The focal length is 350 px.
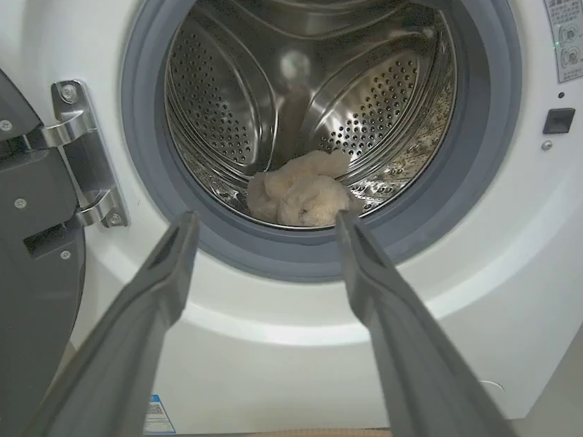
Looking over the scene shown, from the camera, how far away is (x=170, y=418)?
501 millimetres

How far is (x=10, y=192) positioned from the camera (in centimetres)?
23.3

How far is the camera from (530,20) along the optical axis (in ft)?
0.836

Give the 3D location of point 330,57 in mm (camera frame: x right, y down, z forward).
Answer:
(71, -299, 627)

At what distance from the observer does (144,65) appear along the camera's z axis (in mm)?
260

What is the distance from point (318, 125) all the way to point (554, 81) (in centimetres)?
45.6

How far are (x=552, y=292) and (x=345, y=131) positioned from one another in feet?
1.481

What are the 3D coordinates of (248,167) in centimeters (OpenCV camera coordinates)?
(-9.4, -10.5, 71.4)

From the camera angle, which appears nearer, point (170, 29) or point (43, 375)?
point (170, 29)

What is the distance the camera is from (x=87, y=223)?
0.293 metres

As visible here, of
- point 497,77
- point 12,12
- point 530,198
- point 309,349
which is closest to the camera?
point 12,12

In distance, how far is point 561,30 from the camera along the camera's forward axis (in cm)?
25.8

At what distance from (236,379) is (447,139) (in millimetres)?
385

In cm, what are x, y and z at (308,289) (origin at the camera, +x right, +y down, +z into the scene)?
(1.7, 8.0, 39.5)

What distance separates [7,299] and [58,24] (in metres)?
0.216

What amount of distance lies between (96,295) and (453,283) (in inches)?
15.41

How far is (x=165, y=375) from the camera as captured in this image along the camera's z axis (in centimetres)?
44.3

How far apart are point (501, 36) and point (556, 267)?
24.3 centimetres

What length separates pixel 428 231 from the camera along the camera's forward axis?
0.353 meters

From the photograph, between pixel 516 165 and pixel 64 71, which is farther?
pixel 516 165

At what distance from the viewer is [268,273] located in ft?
1.240

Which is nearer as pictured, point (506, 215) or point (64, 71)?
point (64, 71)

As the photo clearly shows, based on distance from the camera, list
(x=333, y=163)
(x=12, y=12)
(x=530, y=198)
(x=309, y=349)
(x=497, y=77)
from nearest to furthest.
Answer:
(x=12, y=12), (x=497, y=77), (x=530, y=198), (x=309, y=349), (x=333, y=163)
